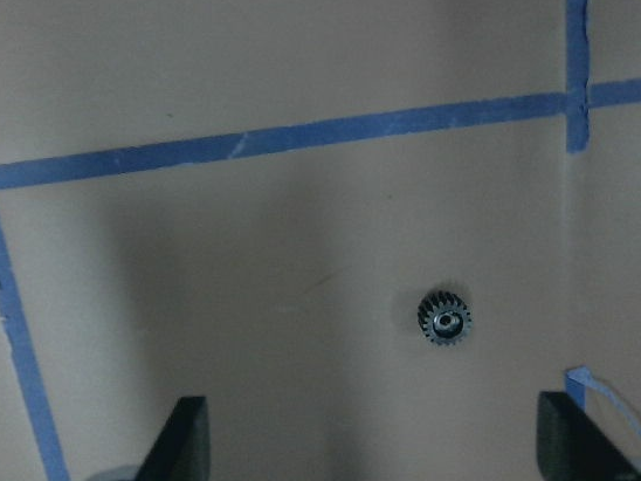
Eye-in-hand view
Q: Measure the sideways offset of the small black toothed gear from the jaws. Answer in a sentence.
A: The horizontal offset in the image from the tool tip to the small black toothed gear is 39mm right.
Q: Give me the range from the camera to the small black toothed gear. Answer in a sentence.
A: The scene depth at the small black toothed gear is 238mm.
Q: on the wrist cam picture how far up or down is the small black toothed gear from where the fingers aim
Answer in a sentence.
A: In the tool frame, the up-or-down offset from the tool line to the small black toothed gear is 1mm up.
